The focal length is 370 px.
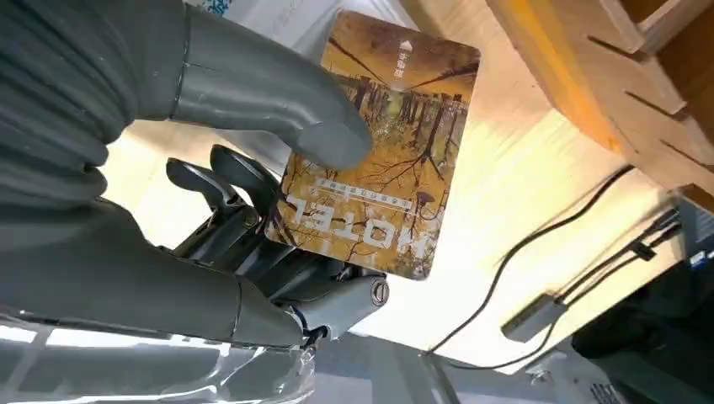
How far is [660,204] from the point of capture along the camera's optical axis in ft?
1.216

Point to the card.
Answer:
(379, 143)

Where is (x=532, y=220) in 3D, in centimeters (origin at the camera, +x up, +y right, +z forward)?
(-1.4, 15.6, 32.3)

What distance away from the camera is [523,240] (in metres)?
0.338

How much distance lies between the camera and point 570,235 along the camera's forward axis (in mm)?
353

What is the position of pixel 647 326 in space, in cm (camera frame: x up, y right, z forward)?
(-18.6, 44.3, 55.2)

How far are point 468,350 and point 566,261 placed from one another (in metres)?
0.155

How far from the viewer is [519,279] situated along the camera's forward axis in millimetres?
374

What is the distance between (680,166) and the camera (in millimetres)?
140

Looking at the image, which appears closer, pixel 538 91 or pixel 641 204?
pixel 538 91

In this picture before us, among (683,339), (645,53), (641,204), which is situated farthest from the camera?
(683,339)

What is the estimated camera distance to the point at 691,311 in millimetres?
521

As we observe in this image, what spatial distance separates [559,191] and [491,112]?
118 millimetres

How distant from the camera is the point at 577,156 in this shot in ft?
0.954

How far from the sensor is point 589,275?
0.405 meters

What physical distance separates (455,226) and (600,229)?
0.567 ft

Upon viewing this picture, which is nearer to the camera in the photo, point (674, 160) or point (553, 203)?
point (674, 160)

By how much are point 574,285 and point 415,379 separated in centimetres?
109.4
